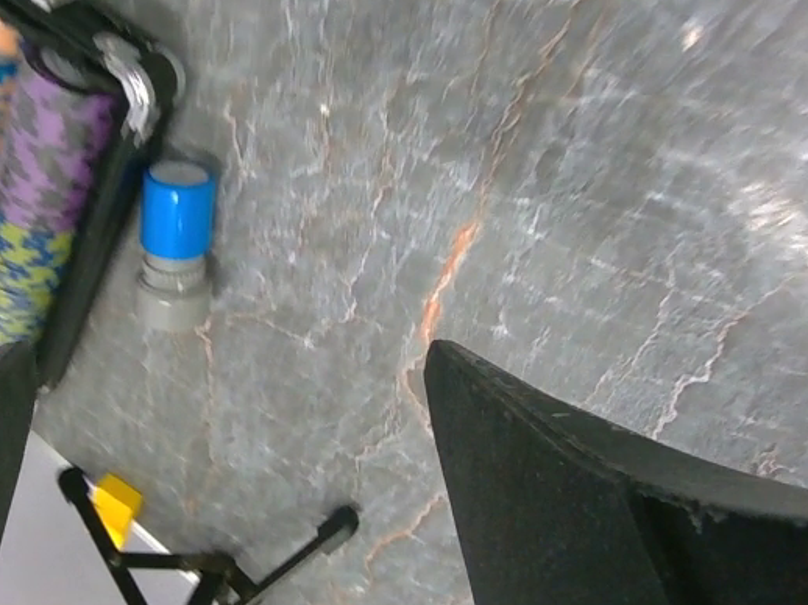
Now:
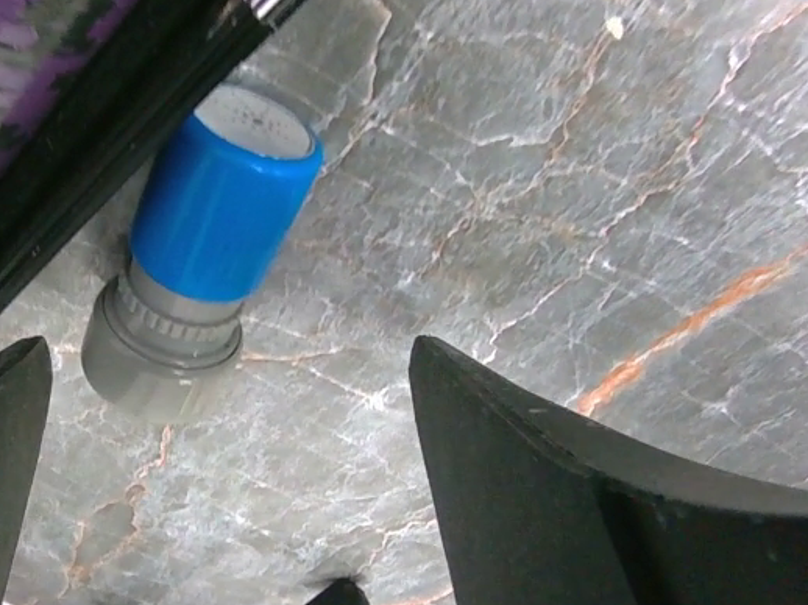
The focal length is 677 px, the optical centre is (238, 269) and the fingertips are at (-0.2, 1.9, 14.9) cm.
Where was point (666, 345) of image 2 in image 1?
[444, 285]
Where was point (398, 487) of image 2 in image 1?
[346, 413]
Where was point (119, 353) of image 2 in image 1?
[152, 301]
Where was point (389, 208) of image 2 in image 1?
[268, 215]
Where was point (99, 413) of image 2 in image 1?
[173, 365]
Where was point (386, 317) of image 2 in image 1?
[291, 282]
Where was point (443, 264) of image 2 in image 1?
[305, 245]
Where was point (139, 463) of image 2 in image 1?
[202, 404]
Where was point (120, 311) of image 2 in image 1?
[145, 274]
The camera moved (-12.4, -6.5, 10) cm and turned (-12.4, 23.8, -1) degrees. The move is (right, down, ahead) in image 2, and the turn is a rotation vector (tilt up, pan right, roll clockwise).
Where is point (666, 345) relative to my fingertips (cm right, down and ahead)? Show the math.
Same point in image 1: (444, 285)
Lens distortion: small
With the camera's turn undone = (444, 285) rotated by (12.4, -23.8, 1) degrees = (157, 138)
Parallax in x = 157 - 666 = -509 px
Pixels from centre = 157 - 238 = -81 px
Depth = (focal length * move right - pixels from centre * move ahead) / parallax = (677 * (-12.4) - (-81) * 10) / (-509) = (-8394.8 - (-810)) / (-509) = -7584.8 / (-509) = 14.9 cm
Right of the camera = (x - centre x) * depth / focal length = (666 - 238) * 14.9 / 677 = 9.4 cm
Down from the camera = (y - centre y) * depth / focal length = (345 - 269) * 14.9 / 677 = 1.7 cm
Offset = (right, down, depth) - fingertips = (9.4, 1.7, 14.9) - (-0.2, 1.9, 14.9) = (9.6, -0.2, 0.0) cm
Between the fingers? no
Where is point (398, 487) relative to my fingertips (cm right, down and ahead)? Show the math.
Same point in image 1: (346, 413)
Lens distortion: small
With the camera's turn undone = (346, 413) rotated by (12.4, -23.8, 1) degrees = (58, 263)
Parallax in x = 58 - 398 = -340 px
Pixels from centre = 58 - 238 = -180 px
Depth = (focal length * move right - pixels from centre * move ahead) / parallax = (677 * (-12.4) - (-180) * 10) / (-340) = (-8394.8 - (-1800)) / (-340) = -6594.8 / (-340) = 19.4 cm
Right of the camera = (x - centre x) * depth / focal length = (398 - 238) * 19.4 / 677 = 4.6 cm
Down from the camera = (y - centre y) * depth / focal length = (487 - 269) * 19.4 / 677 = 6.2 cm
Offset = (right, down, depth) - fingertips = (4.6, 6.2, 19.4) - (-0.2, 1.9, 14.9) = (4.8, 4.3, 4.5) cm
Between the fingers? no
